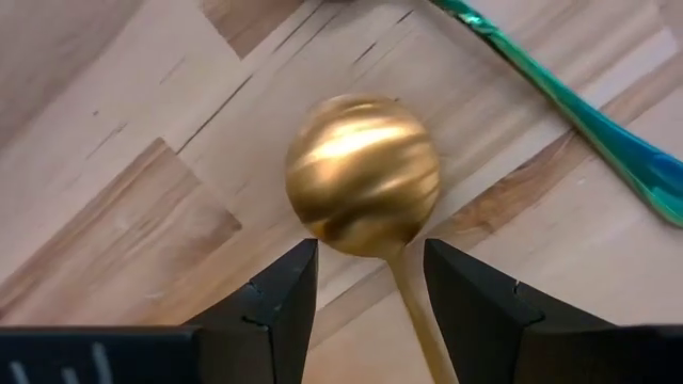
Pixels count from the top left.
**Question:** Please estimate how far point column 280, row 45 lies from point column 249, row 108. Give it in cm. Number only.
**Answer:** 2.3

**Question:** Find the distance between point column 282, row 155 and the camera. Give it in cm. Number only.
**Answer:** 12.3

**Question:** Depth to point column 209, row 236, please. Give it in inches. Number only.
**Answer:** 5.2

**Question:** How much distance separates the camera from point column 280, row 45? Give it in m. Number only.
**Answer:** 0.114

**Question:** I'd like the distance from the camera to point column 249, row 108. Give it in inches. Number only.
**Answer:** 4.7

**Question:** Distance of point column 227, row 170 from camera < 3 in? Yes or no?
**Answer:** no

